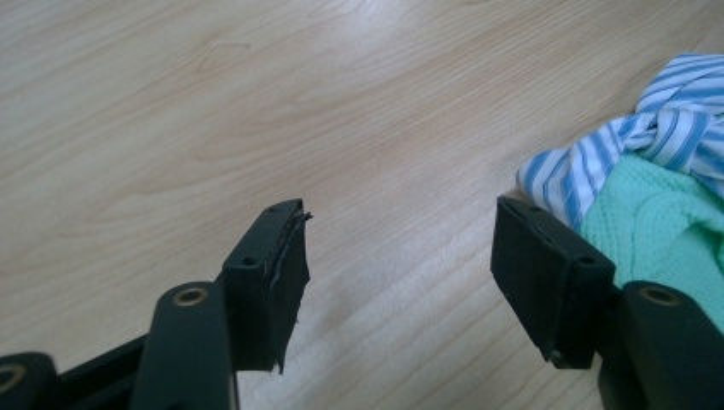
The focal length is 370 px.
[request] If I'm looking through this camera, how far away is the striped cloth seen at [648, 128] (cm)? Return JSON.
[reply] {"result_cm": 14.6}
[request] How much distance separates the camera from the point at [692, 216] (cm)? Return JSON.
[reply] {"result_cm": 13.4}
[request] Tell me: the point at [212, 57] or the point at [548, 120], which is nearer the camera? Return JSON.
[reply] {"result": "point at [548, 120]"}
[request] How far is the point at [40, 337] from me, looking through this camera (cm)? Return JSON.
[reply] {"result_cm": 14.3}
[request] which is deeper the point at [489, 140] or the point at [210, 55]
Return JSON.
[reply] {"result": "point at [210, 55]"}
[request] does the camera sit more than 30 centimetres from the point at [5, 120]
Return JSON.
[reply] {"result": false}
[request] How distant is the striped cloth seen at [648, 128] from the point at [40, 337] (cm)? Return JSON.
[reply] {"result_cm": 25.3}
